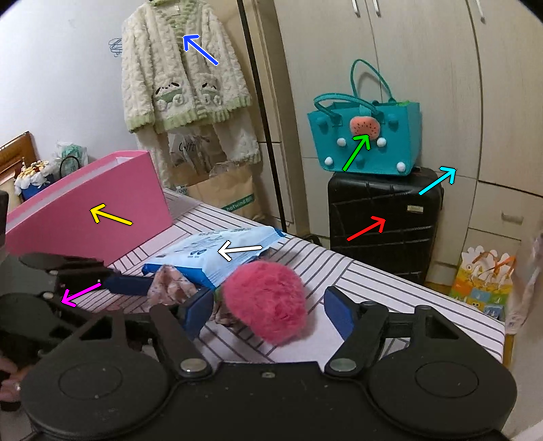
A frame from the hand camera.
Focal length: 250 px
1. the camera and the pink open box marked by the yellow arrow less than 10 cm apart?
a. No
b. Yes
a
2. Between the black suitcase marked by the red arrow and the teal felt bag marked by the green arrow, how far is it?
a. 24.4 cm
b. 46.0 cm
a
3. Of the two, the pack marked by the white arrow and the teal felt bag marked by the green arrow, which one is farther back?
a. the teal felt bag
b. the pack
a
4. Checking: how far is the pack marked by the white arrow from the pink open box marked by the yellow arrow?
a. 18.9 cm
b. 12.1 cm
a
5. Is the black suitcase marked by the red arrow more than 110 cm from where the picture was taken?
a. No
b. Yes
a
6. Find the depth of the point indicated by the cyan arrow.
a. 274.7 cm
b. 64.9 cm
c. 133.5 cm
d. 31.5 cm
b
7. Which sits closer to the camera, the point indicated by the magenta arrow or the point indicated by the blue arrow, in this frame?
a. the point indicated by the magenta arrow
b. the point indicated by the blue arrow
a
